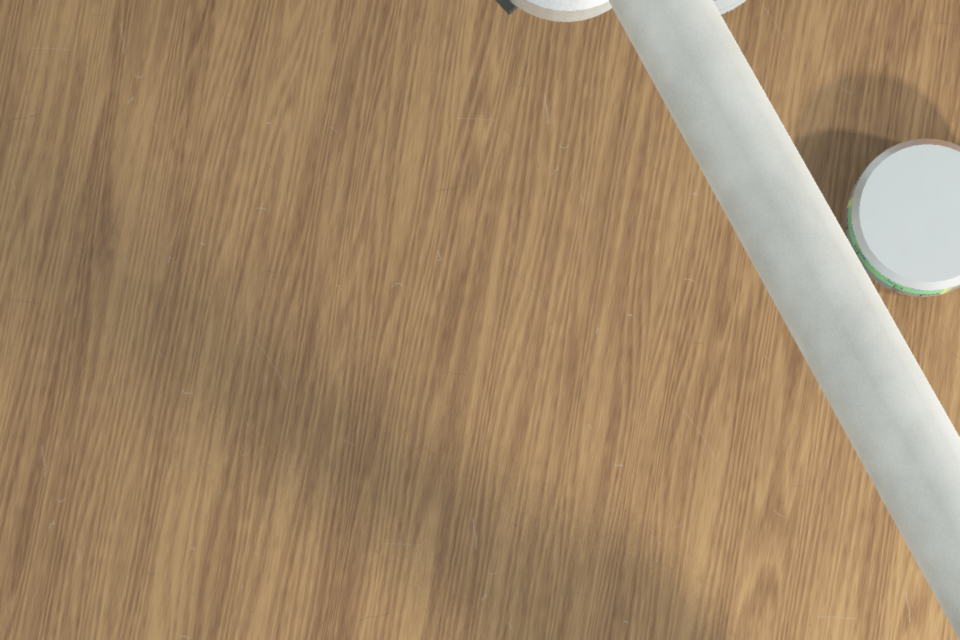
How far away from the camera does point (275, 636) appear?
5.731ft

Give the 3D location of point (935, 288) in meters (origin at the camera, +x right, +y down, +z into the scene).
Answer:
(0.251, -0.017, 1.741)

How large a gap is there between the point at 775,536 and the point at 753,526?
0.013 m

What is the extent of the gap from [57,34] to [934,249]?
19.96 inches

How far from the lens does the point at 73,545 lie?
1753mm

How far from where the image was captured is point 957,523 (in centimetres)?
125.9

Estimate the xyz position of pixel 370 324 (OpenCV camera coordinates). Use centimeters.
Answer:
(-6.1, 0.3, 176.9)

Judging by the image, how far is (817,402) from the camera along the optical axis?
176.5 cm

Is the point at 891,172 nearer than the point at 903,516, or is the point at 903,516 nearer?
the point at 903,516

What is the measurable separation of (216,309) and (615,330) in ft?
0.734

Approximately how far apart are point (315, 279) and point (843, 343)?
0.536m

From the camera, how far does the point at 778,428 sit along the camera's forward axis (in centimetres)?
176.3

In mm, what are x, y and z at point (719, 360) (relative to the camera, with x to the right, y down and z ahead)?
(134, 23, 1767)

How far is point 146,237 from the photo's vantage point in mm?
1775

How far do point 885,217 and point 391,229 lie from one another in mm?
275

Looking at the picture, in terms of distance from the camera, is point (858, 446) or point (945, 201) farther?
point (945, 201)

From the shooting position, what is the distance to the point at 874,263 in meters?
1.742

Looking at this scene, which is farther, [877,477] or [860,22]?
[860,22]

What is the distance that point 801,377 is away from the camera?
1.766 meters

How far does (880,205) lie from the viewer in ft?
5.720

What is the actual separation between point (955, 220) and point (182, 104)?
43.7 centimetres
